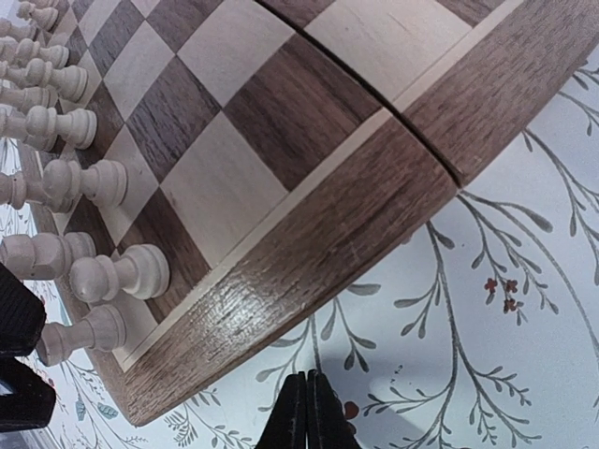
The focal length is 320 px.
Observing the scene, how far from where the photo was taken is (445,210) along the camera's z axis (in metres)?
0.084

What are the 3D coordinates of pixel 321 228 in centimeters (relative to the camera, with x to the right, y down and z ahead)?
(0.5, 0.1, 7.0)

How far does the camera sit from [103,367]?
0.103 meters

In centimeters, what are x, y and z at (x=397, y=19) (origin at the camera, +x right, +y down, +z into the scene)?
(2.3, -4.8, 6.3)

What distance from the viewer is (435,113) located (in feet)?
0.200

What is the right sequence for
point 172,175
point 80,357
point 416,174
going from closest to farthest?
1. point 416,174
2. point 172,175
3. point 80,357

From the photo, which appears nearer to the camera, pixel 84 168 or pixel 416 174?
pixel 416 174

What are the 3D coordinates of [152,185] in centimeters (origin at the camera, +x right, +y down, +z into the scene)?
(-4.5, -1.1, 8.9)

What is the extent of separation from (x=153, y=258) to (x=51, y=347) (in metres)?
0.044

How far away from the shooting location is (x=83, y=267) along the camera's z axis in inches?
2.53

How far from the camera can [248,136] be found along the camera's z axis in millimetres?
77

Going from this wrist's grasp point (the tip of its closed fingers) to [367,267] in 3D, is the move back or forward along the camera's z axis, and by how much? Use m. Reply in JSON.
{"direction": "back", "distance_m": 0.025}

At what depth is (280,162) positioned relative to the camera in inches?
2.90

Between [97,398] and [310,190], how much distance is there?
0.183 metres

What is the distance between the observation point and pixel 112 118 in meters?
0.098

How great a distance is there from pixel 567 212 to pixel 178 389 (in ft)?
0.428

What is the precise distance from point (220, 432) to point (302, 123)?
0.406 ft

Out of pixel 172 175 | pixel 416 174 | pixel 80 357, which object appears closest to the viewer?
pixel 416 174

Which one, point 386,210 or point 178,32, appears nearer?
point 386,210

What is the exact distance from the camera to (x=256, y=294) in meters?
0.076

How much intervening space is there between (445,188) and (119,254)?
99 millimetres

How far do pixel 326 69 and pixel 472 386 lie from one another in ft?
0.324

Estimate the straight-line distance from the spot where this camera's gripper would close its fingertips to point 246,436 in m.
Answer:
0.043

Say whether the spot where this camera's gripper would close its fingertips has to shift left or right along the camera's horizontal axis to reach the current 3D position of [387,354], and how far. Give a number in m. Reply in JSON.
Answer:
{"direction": "right", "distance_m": 0.025}

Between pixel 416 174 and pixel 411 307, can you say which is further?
pixel 411 307

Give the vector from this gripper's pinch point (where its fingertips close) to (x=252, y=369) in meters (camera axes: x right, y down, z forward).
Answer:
(-0.019, 0.000, 0.012)

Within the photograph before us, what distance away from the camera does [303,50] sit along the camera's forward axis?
0.071 metres
